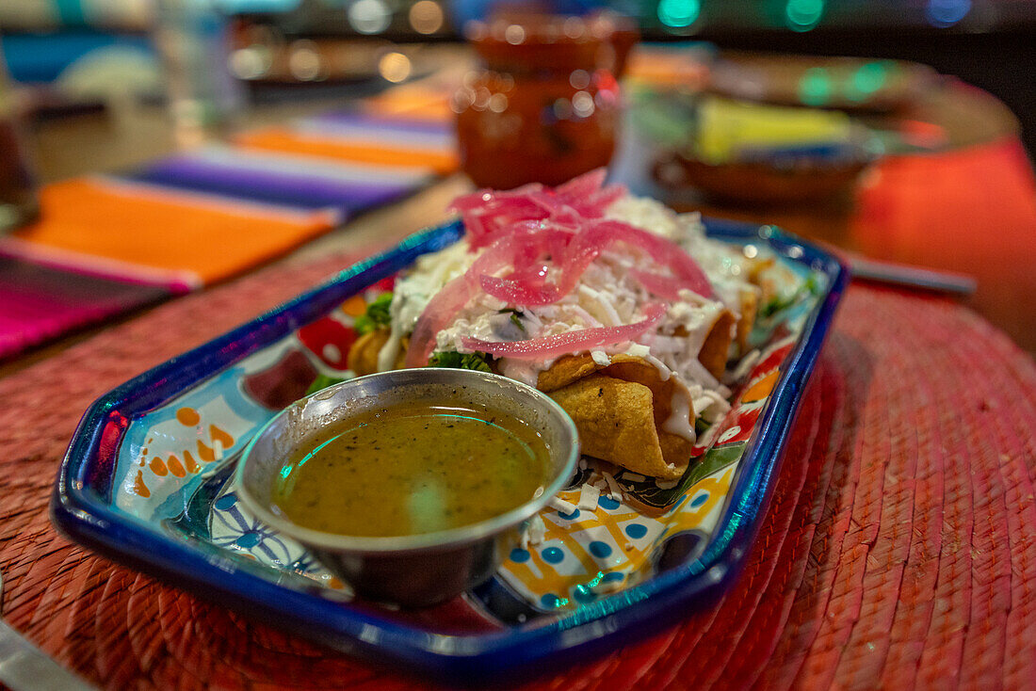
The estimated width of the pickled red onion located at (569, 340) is 0.2 inches.
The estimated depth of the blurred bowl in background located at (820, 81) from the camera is 29.0 inches.
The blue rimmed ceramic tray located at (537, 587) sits 7.8 inches from the camera.
